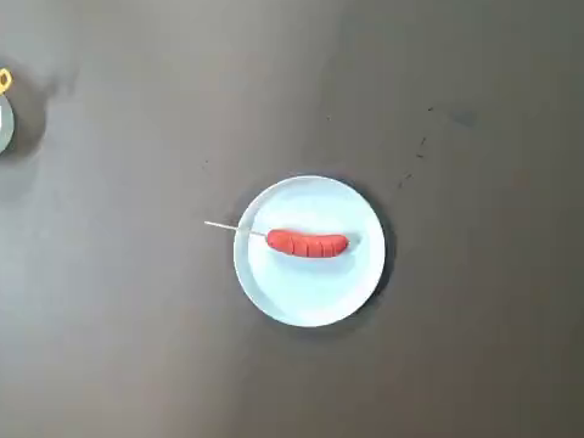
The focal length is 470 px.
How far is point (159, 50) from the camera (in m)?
0.560
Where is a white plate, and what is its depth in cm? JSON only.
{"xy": [299, 291], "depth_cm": 59.7}
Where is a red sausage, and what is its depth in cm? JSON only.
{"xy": [290, 242], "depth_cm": 55.9}
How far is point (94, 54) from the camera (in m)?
0.564
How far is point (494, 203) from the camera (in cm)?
57.1
